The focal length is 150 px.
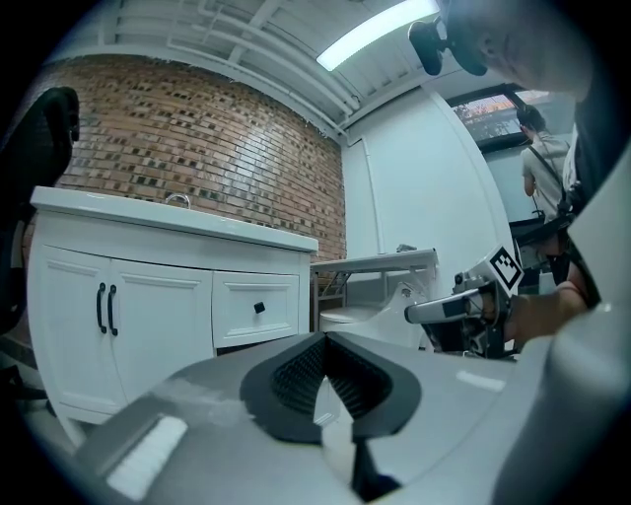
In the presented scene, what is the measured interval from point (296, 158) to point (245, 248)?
118.4 cm

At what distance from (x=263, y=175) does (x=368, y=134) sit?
141.6 cm

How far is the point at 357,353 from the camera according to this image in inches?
2.86

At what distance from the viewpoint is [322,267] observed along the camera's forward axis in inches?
34.67

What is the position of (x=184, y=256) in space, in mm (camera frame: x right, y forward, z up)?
(-356, 321, -7)

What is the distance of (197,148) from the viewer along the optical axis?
69.6 centimetres

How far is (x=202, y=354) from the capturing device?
305 millimetres

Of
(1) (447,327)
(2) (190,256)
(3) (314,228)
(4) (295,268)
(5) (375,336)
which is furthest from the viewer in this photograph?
(3) (314,228)

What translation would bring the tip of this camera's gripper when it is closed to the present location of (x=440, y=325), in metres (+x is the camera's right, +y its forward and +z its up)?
(0.181, 0.070, -0.058)

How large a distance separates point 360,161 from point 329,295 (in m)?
1.512

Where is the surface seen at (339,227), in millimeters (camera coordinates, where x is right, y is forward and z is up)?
(221, 1495, 276)

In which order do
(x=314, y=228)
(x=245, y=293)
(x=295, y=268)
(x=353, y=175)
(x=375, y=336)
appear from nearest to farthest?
(x=245, y=293)
(x=295, y=268)
(x=375, y=336)
(x=314, y=228)
(x=353, y=175)

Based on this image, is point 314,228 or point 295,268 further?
point 314,228

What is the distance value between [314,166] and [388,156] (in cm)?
78.5

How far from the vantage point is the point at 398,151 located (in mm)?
1220

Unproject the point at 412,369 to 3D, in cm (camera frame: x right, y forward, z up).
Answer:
(4.2, 5.0, -5.2)

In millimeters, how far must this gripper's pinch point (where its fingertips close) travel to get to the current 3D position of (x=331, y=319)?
788

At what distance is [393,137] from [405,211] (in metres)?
0.892

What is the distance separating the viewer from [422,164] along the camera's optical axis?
1061 mm

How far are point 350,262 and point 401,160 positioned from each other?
4.102 ft

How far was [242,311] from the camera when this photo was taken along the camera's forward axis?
0.404 m

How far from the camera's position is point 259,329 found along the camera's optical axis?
0.429 metres

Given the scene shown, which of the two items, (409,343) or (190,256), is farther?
(409,343)

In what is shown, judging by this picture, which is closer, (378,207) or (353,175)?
(378,207)

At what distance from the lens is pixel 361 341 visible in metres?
0.089

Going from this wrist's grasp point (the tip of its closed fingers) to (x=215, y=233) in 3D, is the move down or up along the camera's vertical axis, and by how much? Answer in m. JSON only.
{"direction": "up", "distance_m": 0.112}

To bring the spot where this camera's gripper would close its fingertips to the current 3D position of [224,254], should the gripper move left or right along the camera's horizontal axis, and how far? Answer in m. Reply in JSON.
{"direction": "left", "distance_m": 0.282}
